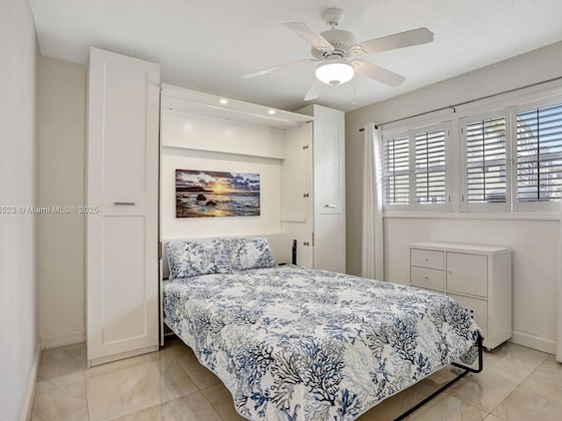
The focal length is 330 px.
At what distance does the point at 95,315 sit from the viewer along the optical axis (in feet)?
8.62

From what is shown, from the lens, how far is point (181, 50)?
110 inches

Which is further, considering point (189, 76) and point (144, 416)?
point (189, 76)

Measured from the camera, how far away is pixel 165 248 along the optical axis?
3.23 meters

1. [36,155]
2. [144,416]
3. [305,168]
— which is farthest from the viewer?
[305,168]

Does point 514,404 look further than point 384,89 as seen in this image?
No

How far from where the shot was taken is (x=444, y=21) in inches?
92.2

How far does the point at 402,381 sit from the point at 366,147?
9.40 feet

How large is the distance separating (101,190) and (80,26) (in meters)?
1.19

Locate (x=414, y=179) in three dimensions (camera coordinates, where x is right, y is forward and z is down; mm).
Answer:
(1506, 3723, -354)

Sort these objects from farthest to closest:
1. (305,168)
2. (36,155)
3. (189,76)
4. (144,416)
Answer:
1. (305,168)
2. (189,76)
3. (36,155)
4. (144,416)

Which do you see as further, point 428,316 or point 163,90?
point 163,90

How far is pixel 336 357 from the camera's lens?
1.59 metres

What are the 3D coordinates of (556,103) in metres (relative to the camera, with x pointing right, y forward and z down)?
(2.28, 2.71, -0.89)

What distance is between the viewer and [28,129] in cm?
219

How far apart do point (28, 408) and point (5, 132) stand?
1.59 metres

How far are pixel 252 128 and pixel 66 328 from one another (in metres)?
2.73

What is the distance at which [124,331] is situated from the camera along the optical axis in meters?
2.75

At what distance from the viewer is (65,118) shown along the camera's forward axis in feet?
9.82

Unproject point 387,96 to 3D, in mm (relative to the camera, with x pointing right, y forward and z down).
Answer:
(1251, 3879, -1336)

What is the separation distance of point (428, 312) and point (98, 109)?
2824mm

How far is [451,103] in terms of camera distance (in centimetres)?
337

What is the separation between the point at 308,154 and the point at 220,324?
7.98 feet
